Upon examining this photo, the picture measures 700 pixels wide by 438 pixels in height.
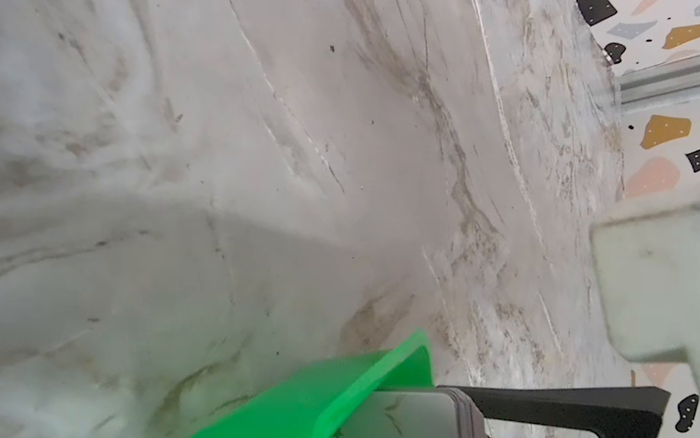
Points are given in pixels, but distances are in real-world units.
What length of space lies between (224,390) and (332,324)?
0.177 feet

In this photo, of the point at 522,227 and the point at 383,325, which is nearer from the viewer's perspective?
the point at 383,325

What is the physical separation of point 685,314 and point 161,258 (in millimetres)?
121

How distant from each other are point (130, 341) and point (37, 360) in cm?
2.3

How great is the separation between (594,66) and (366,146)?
1.472ft

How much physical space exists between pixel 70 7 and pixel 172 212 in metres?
0.055

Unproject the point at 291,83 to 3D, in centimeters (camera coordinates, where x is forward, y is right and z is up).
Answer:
(18.8, -2.2, 4.6)

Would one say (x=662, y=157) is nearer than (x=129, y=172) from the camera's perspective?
No

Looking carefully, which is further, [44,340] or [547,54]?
[547,54]

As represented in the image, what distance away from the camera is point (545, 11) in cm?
44.4

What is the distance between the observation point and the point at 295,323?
17.8 cm

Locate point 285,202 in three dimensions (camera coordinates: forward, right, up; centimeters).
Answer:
(18.0, -2.3, 0.5)

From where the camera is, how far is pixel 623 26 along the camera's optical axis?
1.990 ft

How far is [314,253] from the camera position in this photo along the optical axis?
190 millimetres

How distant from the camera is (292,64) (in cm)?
18.9

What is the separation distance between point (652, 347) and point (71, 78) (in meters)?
0.140

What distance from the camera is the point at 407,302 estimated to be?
237mm

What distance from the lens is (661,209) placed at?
3.93 inches

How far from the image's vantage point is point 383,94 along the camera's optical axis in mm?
236

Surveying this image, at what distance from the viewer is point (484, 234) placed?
0.310m

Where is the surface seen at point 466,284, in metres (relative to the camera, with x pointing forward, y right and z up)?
(0.286, 0.062, -0.034)

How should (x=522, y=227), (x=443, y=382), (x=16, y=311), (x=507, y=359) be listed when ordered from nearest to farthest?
(x=16, y=311), (x=443, y=382), (x=507, y=359), (x=522, y=227)

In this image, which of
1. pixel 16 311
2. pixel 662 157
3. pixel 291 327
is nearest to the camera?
pixel 16 311
